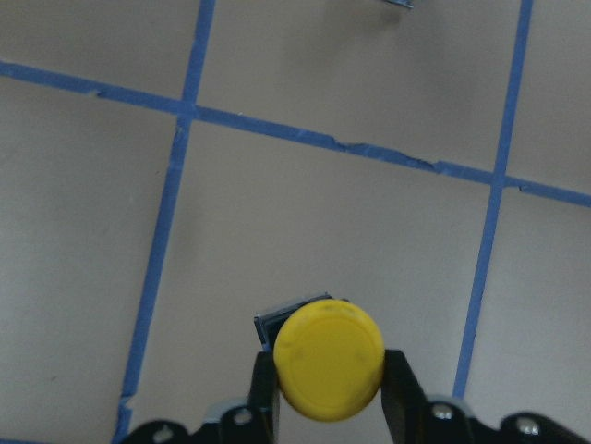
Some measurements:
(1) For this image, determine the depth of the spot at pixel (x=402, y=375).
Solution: 13.6 centimetres
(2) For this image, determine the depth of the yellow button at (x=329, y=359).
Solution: 14.5 centimetres
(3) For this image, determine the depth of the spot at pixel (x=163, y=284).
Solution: 29.6 centimetres
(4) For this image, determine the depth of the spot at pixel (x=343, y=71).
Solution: 31.0 centimetres
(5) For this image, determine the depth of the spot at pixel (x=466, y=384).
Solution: 33.1 centimetres
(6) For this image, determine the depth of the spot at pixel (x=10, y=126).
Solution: 27.9 centimetres
